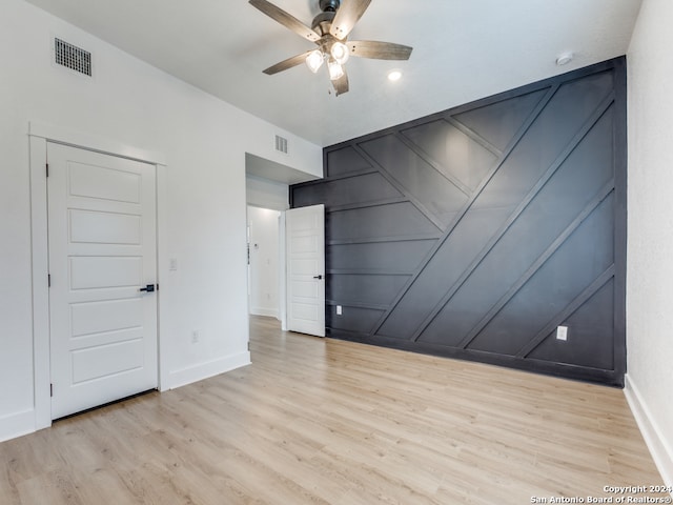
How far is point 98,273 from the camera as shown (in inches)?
99.9

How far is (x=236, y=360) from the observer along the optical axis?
3.49 metres

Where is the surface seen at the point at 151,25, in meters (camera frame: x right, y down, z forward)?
(-1.42, -1.75, 2.38)

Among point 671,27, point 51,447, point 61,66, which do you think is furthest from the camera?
point 61,66

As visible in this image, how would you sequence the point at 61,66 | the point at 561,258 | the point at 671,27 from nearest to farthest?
the point at 671,27, the point at 61,66, the point at 561,258

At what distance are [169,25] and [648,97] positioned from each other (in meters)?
3.54

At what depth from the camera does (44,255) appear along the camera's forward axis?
7.38ft

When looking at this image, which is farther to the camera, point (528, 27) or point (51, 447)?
point (528, 27)

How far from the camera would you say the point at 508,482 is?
165 cm

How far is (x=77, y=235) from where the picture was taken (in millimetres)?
2434

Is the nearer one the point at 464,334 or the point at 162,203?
the point at 162,203

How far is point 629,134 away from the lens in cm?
269

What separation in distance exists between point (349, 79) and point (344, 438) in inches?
124

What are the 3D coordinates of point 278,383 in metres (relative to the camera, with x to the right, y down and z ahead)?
(-0.57, 1.29, 3.04)

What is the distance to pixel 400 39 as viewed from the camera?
99.7 inches

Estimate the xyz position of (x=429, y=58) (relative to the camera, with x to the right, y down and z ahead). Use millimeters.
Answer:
(836, -1742, 2773)

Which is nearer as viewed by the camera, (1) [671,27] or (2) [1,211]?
(1) [671,27]

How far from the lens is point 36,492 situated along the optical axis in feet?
5.30

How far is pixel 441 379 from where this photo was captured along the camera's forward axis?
3.11m

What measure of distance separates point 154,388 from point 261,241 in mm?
4400

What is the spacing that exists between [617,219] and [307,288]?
12.6ft

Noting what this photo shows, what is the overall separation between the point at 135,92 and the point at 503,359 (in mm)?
4511

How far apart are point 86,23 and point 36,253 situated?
1780 millimetres
